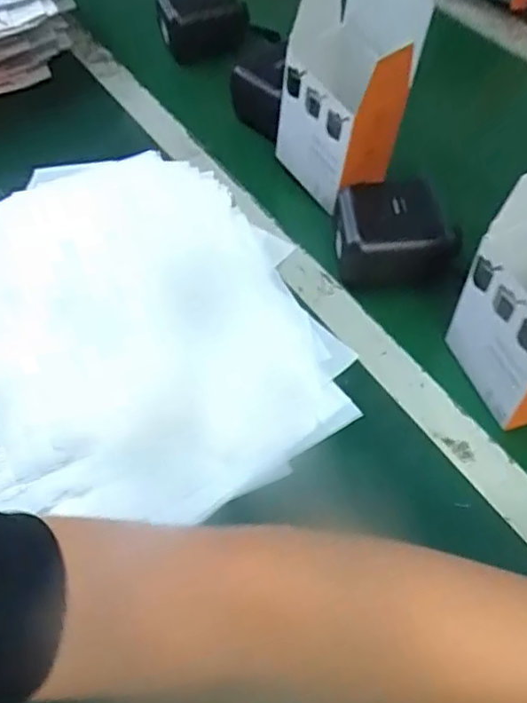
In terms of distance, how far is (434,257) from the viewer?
0.534 metres

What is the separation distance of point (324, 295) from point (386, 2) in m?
0.216

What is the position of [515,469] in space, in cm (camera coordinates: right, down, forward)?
(18.6, 9.2, 41.7)

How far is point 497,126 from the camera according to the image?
0.820 metres

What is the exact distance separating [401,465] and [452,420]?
0.057 metres

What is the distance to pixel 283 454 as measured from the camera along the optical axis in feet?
1.421

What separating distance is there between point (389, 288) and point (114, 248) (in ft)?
0.885

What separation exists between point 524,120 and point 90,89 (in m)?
0.542

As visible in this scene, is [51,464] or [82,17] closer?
[51,464]

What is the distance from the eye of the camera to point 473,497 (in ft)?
1.328

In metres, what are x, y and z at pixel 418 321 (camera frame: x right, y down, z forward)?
(0.148, -0.019, 0.572)

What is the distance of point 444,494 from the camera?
16.08 inches

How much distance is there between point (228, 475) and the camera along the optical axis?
1.386 ft

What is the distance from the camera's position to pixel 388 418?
0.450 meters

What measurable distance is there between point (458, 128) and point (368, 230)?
0.373m

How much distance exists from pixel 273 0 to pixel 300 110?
55.9 cm

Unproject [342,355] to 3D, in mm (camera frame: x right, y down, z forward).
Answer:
(66, 11, 487)

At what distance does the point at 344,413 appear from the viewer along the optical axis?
1.492ft

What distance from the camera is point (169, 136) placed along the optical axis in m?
0.734
